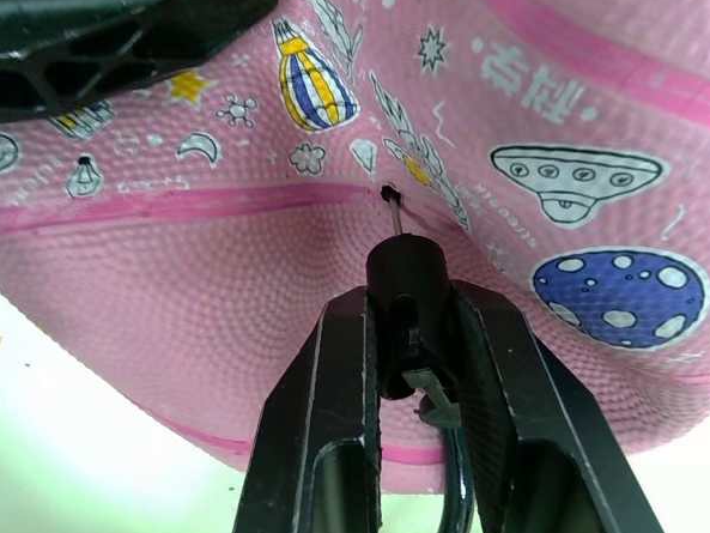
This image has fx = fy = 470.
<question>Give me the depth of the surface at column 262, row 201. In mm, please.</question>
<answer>105 mm</answer>
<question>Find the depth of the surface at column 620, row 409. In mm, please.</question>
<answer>94 mm</answer>
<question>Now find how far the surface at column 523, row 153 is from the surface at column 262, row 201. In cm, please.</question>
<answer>6.0 cm</answer>
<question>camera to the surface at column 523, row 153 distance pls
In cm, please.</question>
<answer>6.2 cm</answer>
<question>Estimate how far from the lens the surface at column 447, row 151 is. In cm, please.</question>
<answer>7.2 cm</answer>
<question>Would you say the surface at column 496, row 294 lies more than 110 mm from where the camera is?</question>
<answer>no</answer>
